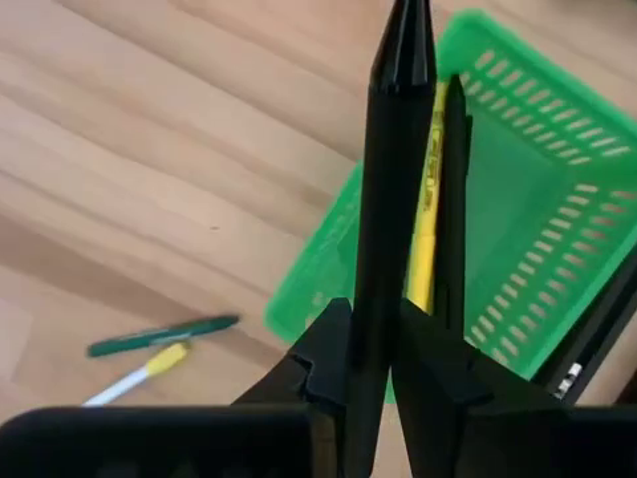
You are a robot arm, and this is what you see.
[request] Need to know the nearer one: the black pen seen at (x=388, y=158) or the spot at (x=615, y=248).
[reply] The black pen seen at (x=388, y=158)
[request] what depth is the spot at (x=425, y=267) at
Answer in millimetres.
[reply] About 216 millimetres
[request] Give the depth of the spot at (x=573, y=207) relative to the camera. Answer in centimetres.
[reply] About 21.3 centimetres
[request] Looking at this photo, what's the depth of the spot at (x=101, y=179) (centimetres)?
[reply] About 23.8 centimetres
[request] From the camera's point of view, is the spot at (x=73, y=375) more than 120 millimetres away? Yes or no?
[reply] Yes
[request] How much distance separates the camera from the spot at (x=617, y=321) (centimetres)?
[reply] About 21.5 centimetres
